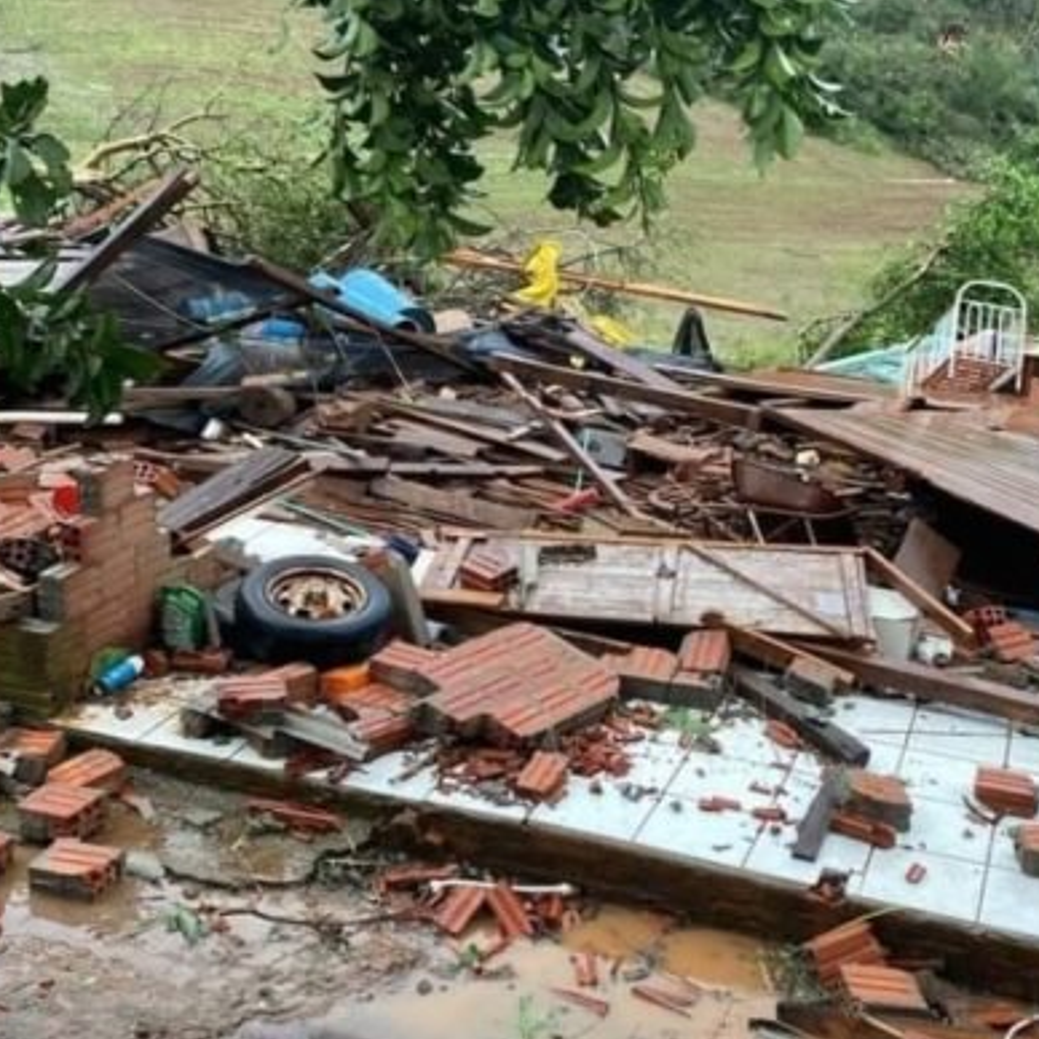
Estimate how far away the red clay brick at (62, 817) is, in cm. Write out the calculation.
Opposite edges: (17, 811), (107, 799)
Real span: about 33.8 cm
Apparent span = sqrt((107 - 17)^2 + (811 - 799)^2) = 91 px
Focal length: about 1490 px
Depth = focal length * real span / apparent span = 1490 * 33.8 / 91 = 553.4 cm
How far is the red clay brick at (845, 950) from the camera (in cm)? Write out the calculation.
Opposite edges: (808, 962), (878, 938)
Real span: about 25.4 cm
Apparent span = sqrt((878 - 808)^2 + (962 - 938)^2) = 74 px
Depth = focal length * real span / apparent span = 1490 * 25.4 / 74 = 511.4 cm
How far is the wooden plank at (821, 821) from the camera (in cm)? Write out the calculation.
Opposite edges: (836, 771), (799, 860)
Real span: about 36.2 cm
Apparent span = sqrt((836 - 799)^2 + (860 - 771)^2) = 96 px
Depth = focal length * real span / apparent span = 1490 * 36.2 / 96 = 561.9 cm
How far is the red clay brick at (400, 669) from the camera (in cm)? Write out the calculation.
Opposite edges: (370, 660), (438, 660)
Real span: about 29.0 cm
Apparent span = 438 - 370 = 68 px
Depth = focal length * real span / apparent span = 1490 * 29.0 / 68 = 635.4 cm
